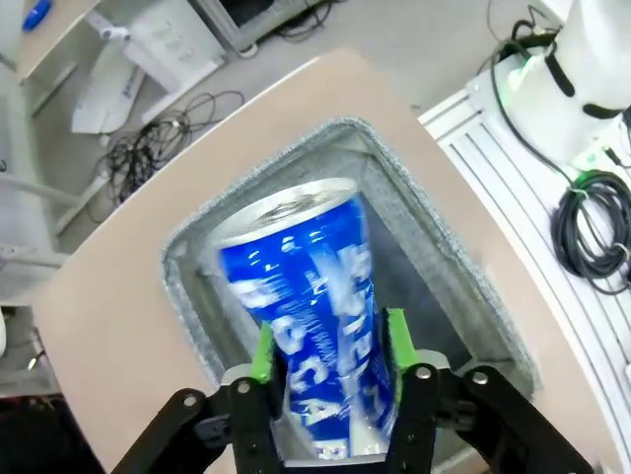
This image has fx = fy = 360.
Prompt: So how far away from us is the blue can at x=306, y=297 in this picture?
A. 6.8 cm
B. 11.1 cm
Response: B.

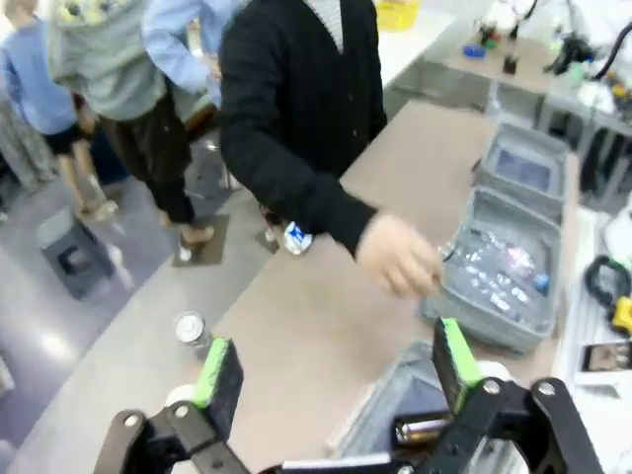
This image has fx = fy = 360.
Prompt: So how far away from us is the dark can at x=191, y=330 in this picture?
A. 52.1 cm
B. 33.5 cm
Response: A.

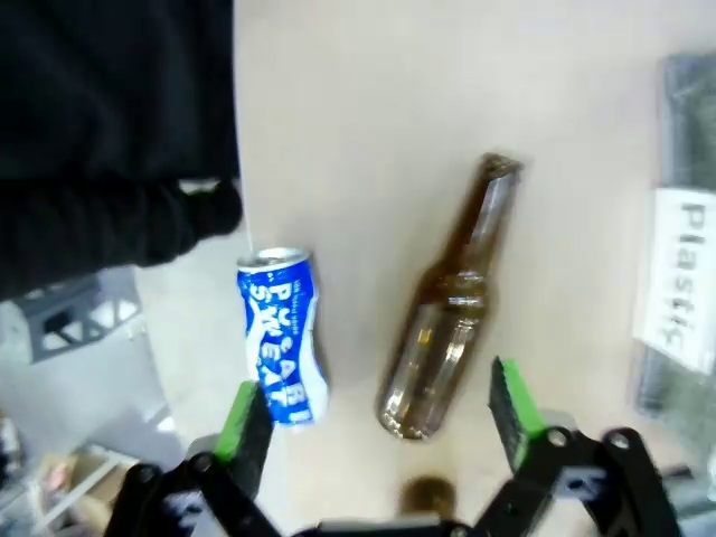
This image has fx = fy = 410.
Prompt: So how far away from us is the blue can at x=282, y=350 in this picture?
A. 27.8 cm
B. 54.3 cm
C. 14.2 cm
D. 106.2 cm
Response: A.

